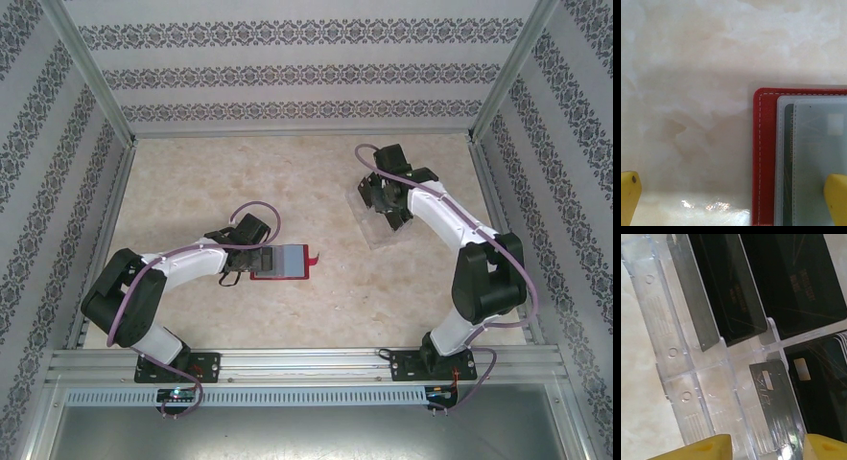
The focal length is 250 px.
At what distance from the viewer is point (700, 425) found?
0.208 m

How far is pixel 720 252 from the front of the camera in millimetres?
138

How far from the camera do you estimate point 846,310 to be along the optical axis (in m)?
0.100

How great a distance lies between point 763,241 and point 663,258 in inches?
4.55

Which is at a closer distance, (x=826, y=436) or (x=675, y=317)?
(x=826, y=436)

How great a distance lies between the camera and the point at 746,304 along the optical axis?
5.11 inches

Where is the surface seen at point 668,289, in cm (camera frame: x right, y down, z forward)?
(-5.2, -4.6, 21.3)

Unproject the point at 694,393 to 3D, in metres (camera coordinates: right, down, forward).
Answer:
(-0.031, 0.037, 0.209)

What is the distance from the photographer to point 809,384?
0.381 feet

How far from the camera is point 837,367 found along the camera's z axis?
3.87 inches

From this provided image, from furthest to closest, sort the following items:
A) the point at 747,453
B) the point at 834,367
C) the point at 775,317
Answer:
1. the point at 747,453
2. the point at 775,317
3. the point at 834,367

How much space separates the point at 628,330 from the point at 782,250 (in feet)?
0.477

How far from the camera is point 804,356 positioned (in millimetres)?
114

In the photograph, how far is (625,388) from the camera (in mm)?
211

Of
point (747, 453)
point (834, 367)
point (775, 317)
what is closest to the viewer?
point (834, 367)

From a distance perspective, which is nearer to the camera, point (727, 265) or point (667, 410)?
point (727, 265)

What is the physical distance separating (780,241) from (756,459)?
166 mm

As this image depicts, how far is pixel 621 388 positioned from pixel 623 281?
0.085 m

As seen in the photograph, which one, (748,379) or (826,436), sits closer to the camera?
(826,436)

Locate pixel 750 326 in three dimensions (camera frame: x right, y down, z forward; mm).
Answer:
(9, -10, 132)

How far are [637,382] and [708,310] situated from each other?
0.104m

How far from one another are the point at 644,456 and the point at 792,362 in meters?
0.153

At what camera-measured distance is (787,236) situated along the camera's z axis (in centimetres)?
11.5
